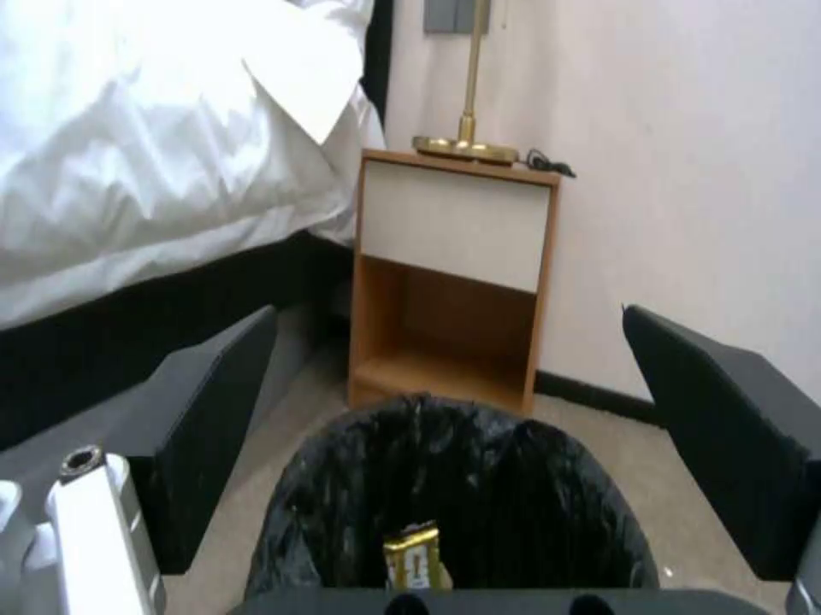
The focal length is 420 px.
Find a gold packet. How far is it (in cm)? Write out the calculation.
Location: (414, 555)
Endpoints: (385, 561), (439, 555)
Size in pixels = √((439 - 385)² + (561 - 555)²) = 54 px
Physical size ≈ 4.8 cm
Depth = focal length × physical size / size in pixels = 420 × 4.8 / 54 = 37.3 cm
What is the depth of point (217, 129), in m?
0.53
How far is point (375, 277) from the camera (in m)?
0.98
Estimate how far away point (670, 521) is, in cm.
76.4
